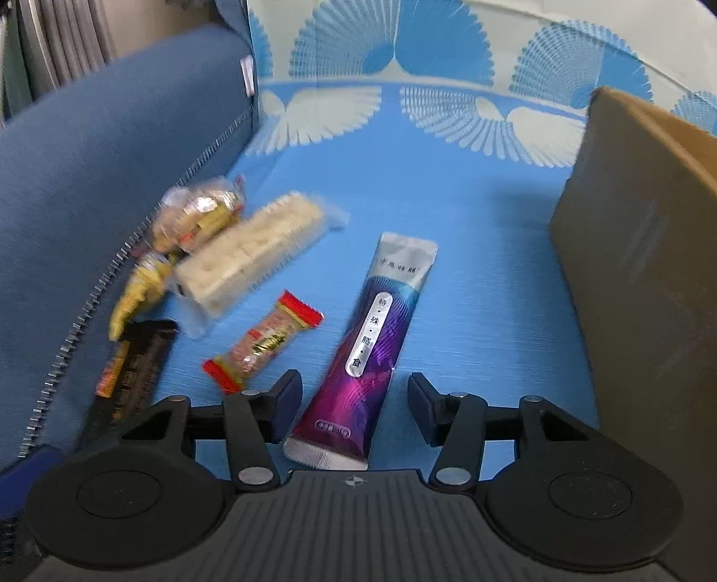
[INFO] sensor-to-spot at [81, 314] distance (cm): 16.2
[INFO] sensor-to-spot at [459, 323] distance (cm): 19.1
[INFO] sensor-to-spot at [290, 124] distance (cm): 37.8
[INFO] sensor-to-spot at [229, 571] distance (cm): 3.3
